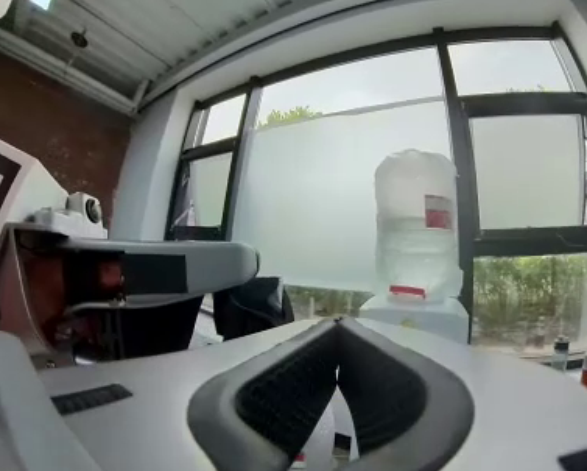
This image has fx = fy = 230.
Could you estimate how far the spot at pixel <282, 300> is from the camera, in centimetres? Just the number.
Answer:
109.1
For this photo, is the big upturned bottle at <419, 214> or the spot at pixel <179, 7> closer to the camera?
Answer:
big upturned bottle at <419, 214>
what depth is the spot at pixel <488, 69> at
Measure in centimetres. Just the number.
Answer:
97.3
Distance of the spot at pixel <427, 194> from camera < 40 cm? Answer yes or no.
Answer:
no
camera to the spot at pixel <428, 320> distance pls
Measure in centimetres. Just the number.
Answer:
53.8
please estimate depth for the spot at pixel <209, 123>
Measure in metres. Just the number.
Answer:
2.410
